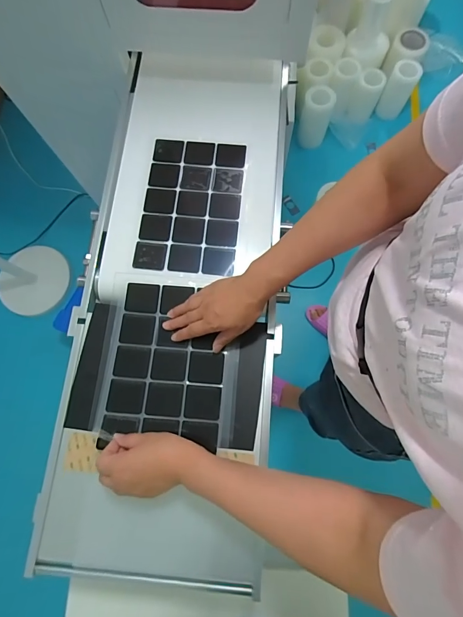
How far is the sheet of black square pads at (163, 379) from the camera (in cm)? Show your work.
Edges: (184, 288), (160, 431)
Actual size ~ 22.9 cm
Size in pixels = sqrt((184 - 160)**2 + (431 - 288)**2) = 145 px
Focal length ~ 340 px
Depth = focal length * actual size / size in pixels = 340 * 22.9 / 145 = 53.7 cm
